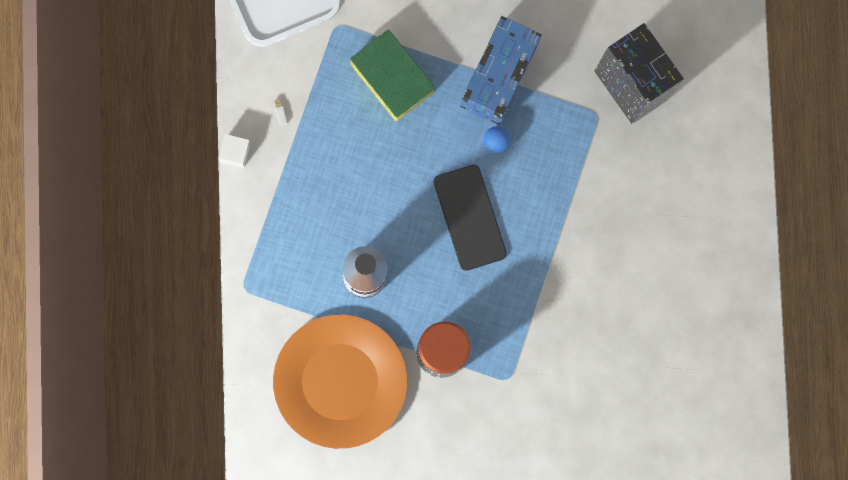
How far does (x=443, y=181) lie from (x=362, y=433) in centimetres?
38.9

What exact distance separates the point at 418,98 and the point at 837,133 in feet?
3.582

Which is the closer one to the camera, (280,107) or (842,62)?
(280,107)

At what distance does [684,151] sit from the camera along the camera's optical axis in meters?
3.223

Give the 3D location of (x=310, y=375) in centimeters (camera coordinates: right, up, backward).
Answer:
(-16.5, -19.8, -315.8)

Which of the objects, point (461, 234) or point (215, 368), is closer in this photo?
point (461, 234)

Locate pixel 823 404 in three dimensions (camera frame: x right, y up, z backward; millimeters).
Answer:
(719, -296, -3898)

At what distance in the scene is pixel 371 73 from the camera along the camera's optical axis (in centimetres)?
318.2

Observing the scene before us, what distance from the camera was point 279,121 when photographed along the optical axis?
319.7 centimetres

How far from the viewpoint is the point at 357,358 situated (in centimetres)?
316.3

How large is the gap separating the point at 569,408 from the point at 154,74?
116.9 cm

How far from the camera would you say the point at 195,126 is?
3.920m

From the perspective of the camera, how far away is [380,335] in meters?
3.157

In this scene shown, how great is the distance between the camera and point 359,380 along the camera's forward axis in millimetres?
3159

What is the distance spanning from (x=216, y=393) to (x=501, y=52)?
3.339 ft

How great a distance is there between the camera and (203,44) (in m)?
3.939

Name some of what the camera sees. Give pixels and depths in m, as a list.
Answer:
- phone (470, 217): 3.190 m
- plate (340, 381): 3.158 m

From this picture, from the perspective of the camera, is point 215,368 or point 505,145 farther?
point 215,368
